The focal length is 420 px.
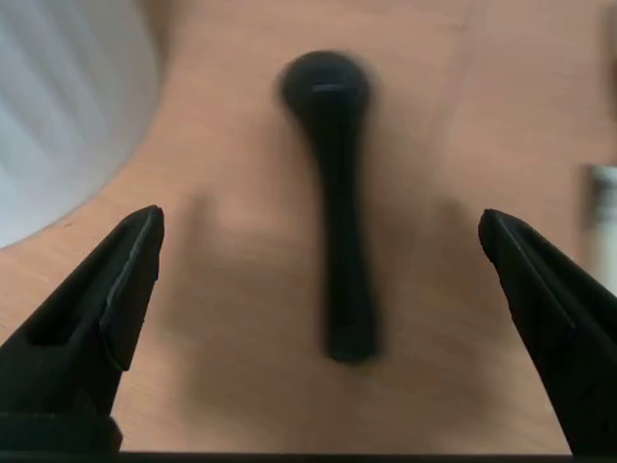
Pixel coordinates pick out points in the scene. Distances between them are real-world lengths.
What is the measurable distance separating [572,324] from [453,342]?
0.310 feet

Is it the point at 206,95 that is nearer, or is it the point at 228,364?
the point at 228,364

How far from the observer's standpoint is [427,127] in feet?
0.767

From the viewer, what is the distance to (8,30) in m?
0.121

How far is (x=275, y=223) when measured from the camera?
0.649ft

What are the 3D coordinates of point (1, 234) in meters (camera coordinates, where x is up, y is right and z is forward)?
(-0.001, -0.124, 0.164)

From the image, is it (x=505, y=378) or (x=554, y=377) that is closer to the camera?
(x=554, y=377)

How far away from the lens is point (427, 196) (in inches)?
8.37

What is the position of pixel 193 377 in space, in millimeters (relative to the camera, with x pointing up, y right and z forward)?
(-57, -45, 163)

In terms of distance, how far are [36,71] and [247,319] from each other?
118 mm

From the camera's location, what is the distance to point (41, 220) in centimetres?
17.3

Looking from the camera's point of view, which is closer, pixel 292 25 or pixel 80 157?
pixel 80 157

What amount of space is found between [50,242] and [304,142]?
13.0cm

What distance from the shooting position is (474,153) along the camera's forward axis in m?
0.226

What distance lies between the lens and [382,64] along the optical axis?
239 millimetres

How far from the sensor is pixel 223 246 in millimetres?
190

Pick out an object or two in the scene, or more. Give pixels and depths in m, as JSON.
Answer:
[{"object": "holder", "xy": [0, 116], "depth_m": 0.132}]

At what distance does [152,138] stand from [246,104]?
0.053 metres
